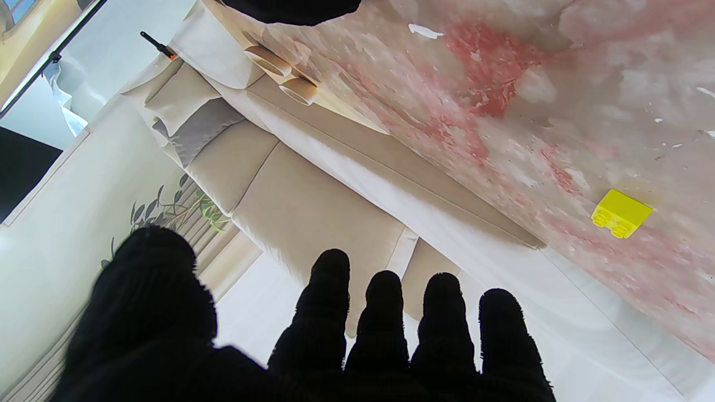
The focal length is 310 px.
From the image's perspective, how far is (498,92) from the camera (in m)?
0.254

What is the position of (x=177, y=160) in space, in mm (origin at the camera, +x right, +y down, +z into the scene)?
(-465, -115, 767)

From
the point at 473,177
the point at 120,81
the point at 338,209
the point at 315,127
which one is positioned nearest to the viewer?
the point at 473,177

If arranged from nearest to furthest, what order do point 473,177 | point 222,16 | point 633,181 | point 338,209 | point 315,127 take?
point 633,181 → point 473,177 → point 338,209 → point 315,127 → point 222,16

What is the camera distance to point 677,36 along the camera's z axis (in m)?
0.130

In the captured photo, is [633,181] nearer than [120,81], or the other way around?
[633,181]

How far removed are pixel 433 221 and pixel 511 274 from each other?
152 mm

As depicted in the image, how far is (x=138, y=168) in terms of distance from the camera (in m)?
0.809

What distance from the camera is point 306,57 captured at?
581 millimetres

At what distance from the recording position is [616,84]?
171 millimetres

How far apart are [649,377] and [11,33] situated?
2.304m

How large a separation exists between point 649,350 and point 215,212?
2.588 ft

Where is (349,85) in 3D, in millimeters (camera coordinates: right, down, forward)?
(-20, -209, 530)

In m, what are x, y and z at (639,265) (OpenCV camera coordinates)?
(0.293, 0.063, 0.317)

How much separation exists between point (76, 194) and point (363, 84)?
91.2cm

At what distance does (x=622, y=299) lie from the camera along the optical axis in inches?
16.99

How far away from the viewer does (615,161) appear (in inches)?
8.71

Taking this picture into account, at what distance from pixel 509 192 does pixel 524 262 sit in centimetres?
14.8

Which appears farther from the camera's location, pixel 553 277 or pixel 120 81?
pixel 120 81

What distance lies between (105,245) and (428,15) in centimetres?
90.0

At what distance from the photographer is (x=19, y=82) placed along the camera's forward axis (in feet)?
4.445

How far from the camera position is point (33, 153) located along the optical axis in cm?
226.5

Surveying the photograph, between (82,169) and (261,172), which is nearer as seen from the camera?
(261,172)
